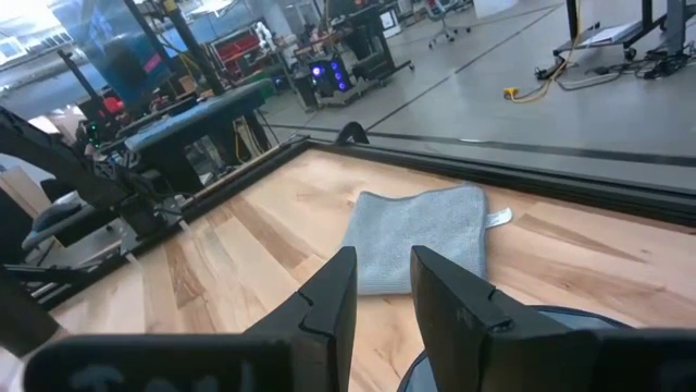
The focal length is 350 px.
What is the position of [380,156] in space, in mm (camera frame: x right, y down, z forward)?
(51, -68, 582)

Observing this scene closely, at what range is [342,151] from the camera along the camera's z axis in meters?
0.68

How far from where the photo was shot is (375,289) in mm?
320

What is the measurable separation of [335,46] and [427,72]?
4.211 feet

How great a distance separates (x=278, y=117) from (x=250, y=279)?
543.7 centimetres

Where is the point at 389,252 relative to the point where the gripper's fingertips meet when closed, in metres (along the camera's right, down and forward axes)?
(0.029, 0.034, 0.233)

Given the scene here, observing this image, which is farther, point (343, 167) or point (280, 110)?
point (280, 110)

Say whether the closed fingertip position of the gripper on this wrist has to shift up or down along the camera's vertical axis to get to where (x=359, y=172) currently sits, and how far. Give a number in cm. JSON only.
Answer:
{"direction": "up", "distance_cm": 5.9}

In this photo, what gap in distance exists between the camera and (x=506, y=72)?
129.21 inches

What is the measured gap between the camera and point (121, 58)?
1.02 meters

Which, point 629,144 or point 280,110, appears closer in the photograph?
point 629,144

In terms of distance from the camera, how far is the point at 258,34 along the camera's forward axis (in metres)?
4.72

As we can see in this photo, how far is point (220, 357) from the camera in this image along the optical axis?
0.03 m

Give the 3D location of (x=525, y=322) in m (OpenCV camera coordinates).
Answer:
(0.031, 0.022, 0.060)

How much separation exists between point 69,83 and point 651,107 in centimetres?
564.2

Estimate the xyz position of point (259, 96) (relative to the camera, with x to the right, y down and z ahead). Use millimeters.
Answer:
(-294, -332, 1155)

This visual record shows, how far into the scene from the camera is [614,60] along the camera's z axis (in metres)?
2.56

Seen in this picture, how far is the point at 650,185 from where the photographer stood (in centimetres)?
28.5

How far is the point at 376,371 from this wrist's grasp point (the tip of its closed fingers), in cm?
18.6

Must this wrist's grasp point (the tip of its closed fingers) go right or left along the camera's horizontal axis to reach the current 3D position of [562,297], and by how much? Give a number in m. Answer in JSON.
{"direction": "right", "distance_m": 0.141}

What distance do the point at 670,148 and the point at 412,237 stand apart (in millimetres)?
1855

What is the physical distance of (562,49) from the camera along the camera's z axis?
2.90 metres

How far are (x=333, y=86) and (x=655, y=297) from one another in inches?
189.48

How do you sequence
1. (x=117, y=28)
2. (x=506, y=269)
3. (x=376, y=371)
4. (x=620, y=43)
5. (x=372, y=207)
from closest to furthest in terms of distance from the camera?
(x=376, y=371) → (x=506, y=269) → (x=372, y=207) → (x=117, y=28) → (x=620, y=43)

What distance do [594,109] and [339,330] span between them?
8.533 feet

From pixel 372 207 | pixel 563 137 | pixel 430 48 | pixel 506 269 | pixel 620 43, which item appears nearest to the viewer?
pixel 506 269

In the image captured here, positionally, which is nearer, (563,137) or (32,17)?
(563,137)
